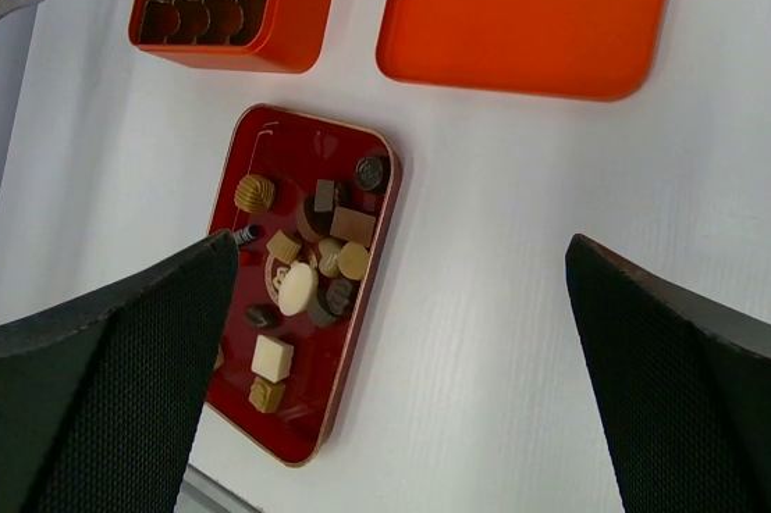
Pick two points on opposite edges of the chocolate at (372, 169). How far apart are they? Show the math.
Physical span ≈ 2.4 cm
Edge pixels: (372, 157), (372, 192)
Span in the image = 192 - 157 = 35 px
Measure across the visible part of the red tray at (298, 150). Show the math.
Physical span ≈ 23.9 cm
Edge pixels: (242, 431), (327, 120)
Span in the image = √((327 - 242)² + (431 - 120)²) = 322 px
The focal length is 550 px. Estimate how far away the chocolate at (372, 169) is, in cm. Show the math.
Distance = focal length × physical span / span in the image = 550 × 2.4 / 35 = 37.7 cm
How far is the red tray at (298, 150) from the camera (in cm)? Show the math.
Distance = focal length × physical span / span in the image = 550 × 23.9 / 322 = 40.8 cm
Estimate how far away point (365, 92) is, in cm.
40.1
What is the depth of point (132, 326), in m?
0.09
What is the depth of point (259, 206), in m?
0.42
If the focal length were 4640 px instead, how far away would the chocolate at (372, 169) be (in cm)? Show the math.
Distance = focal length × physical span / span in the image = 4640 × 2.4 / 35 = 318.2 cm
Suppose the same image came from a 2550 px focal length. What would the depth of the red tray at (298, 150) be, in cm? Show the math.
Distance = focal length × physical span / span in the image = 2550 × 23.9 / 322 = 189.3 cm
